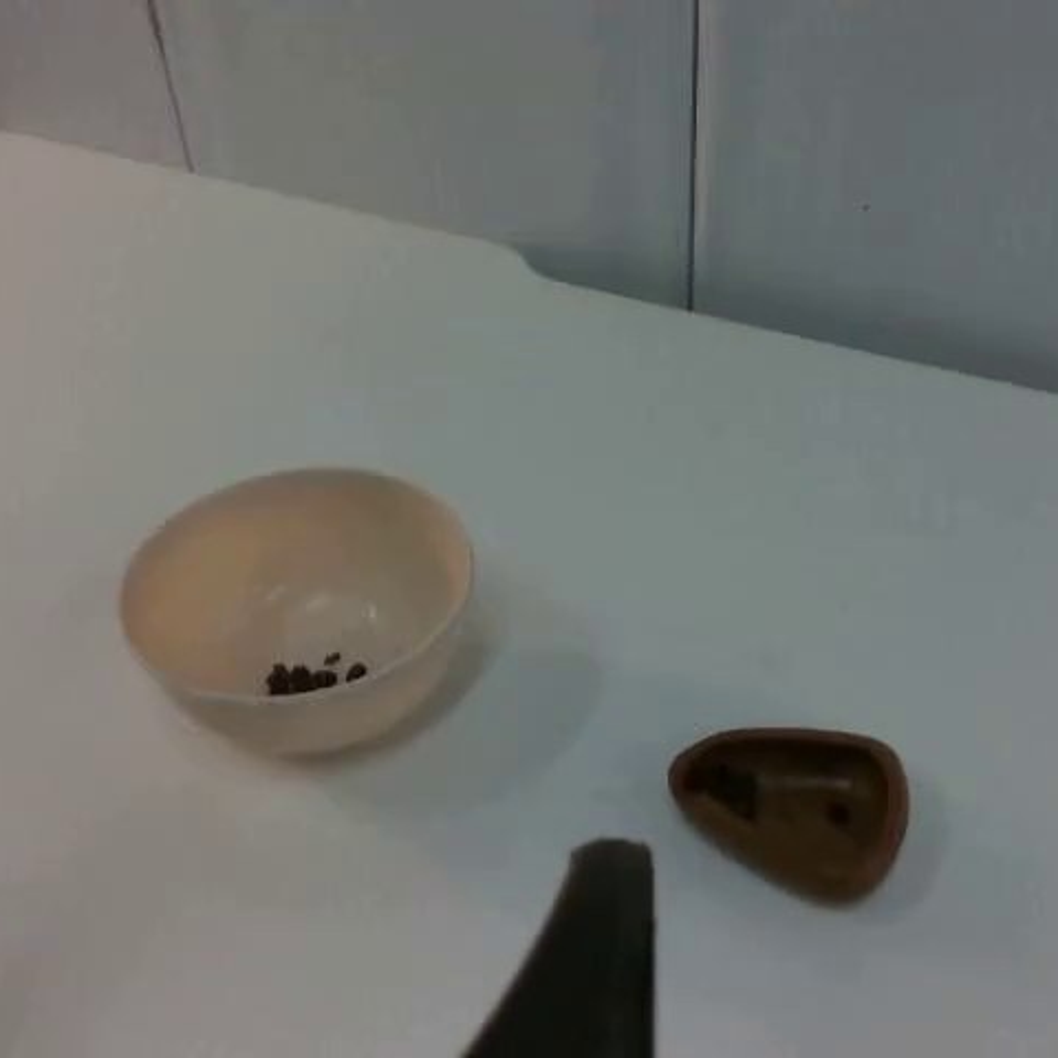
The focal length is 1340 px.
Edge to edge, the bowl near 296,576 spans 5.5 inches.
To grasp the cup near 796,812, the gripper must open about 2.5 inches.
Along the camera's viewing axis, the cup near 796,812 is 21.2 inches out.
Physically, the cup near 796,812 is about 3.7 inches in length.
